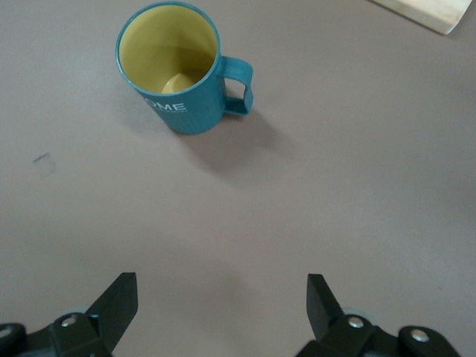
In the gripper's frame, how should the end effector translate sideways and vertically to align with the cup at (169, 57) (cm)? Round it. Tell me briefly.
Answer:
The gripper should go 6 cm left and 17 cm up.
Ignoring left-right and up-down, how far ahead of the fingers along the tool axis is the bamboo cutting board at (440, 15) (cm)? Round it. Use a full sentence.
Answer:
The approach-axis offset between the TCP and the bamboo cutting board at (440, 15) is 16 cm.
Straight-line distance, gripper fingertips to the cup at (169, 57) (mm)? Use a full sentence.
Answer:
Right now, the cup at (169, 57) is 230 mm from the gripper tips.
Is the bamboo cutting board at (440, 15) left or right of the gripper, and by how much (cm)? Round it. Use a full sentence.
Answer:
The sideways correction needed to align the end effector with the bamboo cutting board at (440, 15) is 22 cm right.
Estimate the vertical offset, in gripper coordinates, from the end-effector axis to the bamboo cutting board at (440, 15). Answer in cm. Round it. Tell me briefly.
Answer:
Shift 23 cm up.
